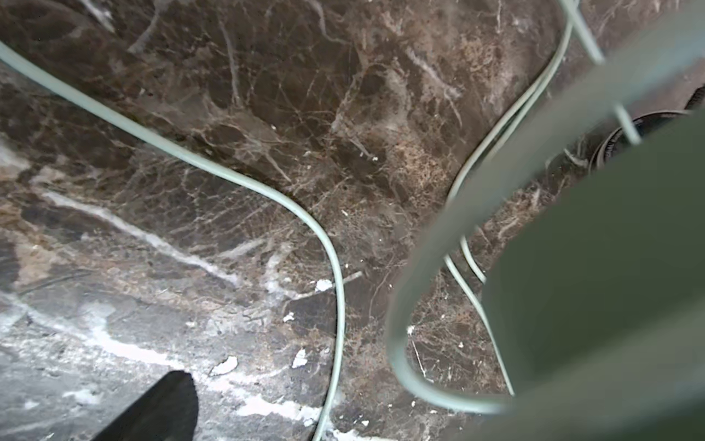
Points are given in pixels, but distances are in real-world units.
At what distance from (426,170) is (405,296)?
0.07m

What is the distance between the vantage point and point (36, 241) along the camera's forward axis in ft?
0.46

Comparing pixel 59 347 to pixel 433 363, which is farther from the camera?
pixel 433 363

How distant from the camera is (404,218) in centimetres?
22.1

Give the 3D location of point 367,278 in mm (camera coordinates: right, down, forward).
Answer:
(9, 30, 218)

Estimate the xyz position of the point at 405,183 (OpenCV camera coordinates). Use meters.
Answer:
(0.032, -0.021, 0.215)

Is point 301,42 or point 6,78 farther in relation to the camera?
point 301,42

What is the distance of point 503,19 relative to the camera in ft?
0.73

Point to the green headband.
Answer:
(676, 225)

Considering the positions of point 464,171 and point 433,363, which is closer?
point 464,171

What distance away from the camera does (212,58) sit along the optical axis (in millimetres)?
151

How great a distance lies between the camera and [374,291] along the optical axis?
223 millimetres

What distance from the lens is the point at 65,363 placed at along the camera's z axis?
15.6 cm

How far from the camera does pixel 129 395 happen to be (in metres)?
0.17

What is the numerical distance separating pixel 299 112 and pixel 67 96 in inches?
3.38

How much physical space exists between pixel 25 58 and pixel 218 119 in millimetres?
62

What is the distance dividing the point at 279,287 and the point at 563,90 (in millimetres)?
247

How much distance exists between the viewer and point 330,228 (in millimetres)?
198
